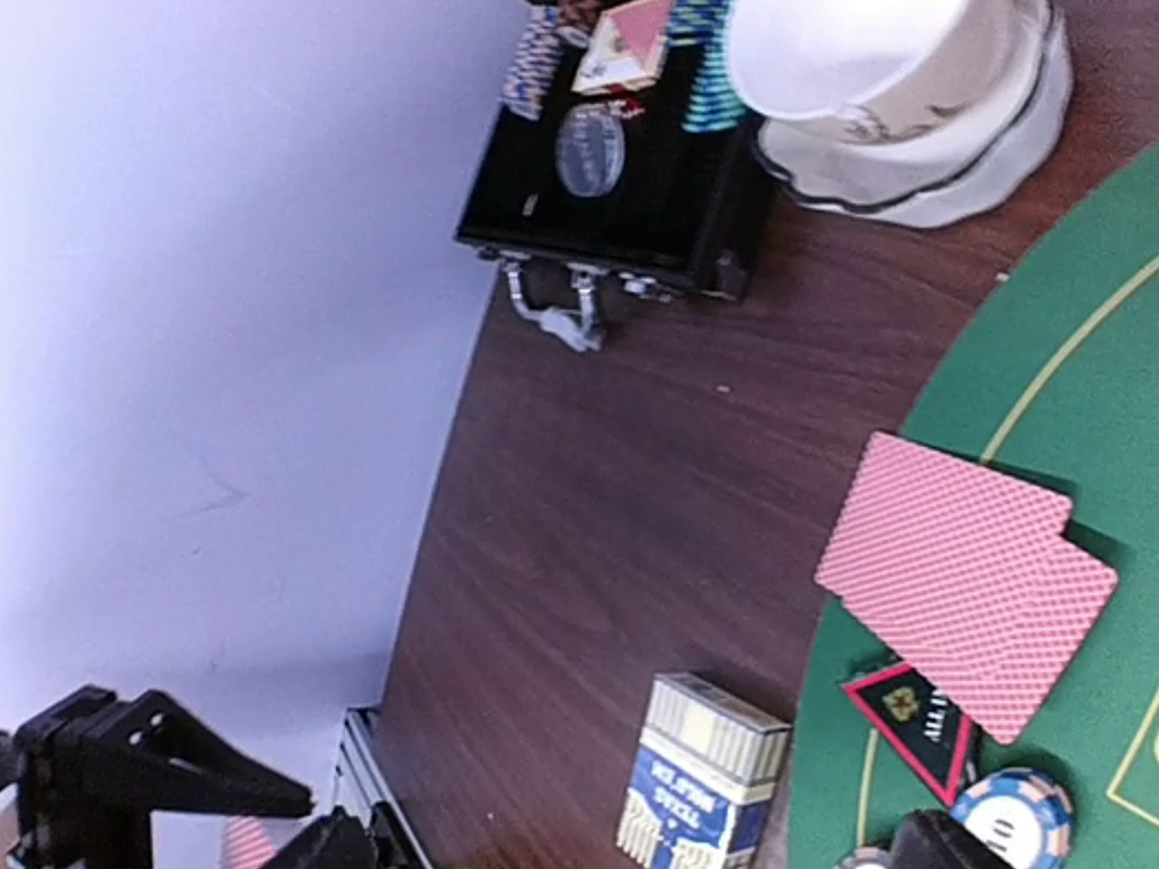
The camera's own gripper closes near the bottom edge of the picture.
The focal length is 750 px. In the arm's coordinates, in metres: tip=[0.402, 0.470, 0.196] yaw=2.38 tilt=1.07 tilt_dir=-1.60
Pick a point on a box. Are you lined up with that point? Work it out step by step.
Box: at (708, 761)
Going straight down, the gripper lands at: (1068, 732)
Error right in the image ≈ -0.147 m
Error up in the image ≈ -0.007 m
Image right, in the arm's axes = (cos(yaw), sin(yaw)) = (cos(2.38), sin(2.38)) = (-0.724, 0.690)
Image up, in the arm's axes = (-sin(yaw), cos(yaw)) = (-0.690, -0.724)
Move = error right · image right + error up · image up = -0.147 · (-0.724, 0.690) + (-0.007) · (-0.690, -0.724) = (0.111, -0.096) m
Target = tip + move = (0.402, 0.470) + (0.111, -0.096) = (0.513, 0.374) m
Distance to move = √(0.111² + (-0.096)²) = 0.147 m
Lined up (within 0.02 m)? 0.147 ≥ 0.02, so no
